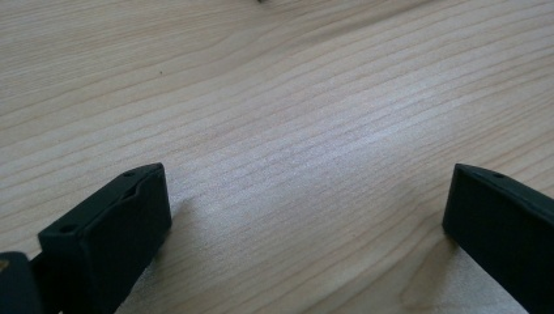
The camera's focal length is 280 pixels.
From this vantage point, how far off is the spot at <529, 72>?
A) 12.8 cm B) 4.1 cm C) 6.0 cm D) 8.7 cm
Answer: A) 12.8 cm
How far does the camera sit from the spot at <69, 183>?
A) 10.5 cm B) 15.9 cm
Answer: A) 10.5 cm
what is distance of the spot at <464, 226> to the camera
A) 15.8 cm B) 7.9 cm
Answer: B) 7.9 cm
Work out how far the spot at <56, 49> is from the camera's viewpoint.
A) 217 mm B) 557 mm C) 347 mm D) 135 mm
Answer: D) 135 mm
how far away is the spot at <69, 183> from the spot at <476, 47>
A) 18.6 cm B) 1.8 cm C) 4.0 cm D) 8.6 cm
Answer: A) 18.6 cm
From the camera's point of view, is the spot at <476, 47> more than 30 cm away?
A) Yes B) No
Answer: B) No
